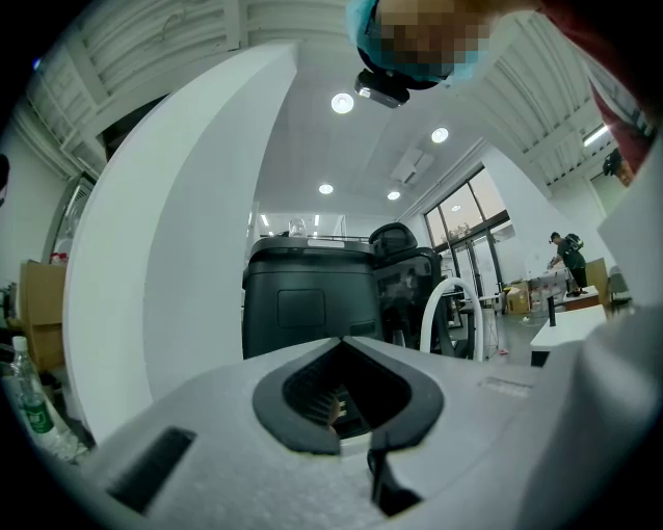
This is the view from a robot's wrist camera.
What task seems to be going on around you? Someone in a blue head covering seems to be leaning over you, perhaps handling or setting up the gripper in a workspace.
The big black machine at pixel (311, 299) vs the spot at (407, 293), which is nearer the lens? The big black machine at pixel (311, 299)
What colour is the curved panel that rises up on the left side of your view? The curved panel is white.
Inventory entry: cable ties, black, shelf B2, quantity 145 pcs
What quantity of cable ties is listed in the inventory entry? 145 pcs
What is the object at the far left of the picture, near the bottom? It is a clear plastic bottle with a green label.
